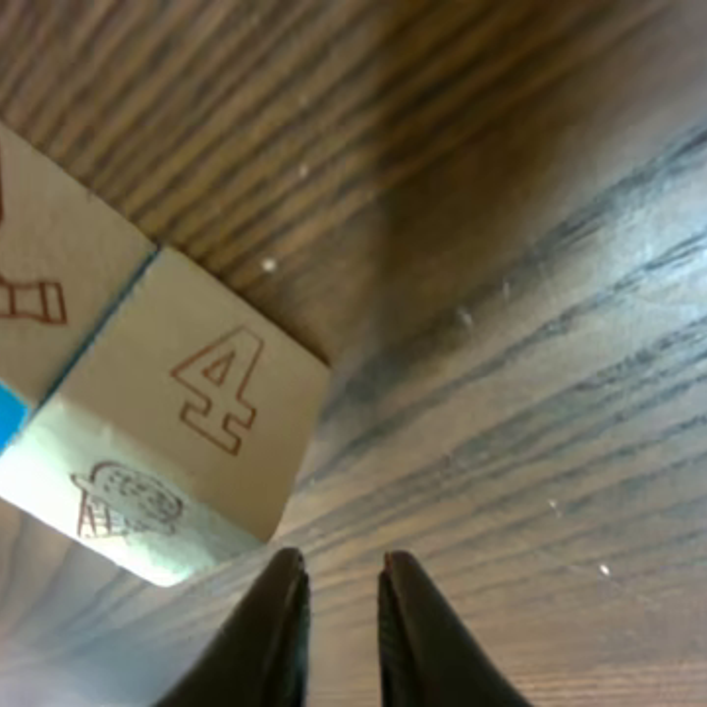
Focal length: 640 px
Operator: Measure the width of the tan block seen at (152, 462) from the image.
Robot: The real-world width of the tan block seen at (152, 462) is close to 3.1 centimeters.
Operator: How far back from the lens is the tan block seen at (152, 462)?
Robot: The camera is separated from the tan block seen at (152, 462) by 7.3 centimeters.
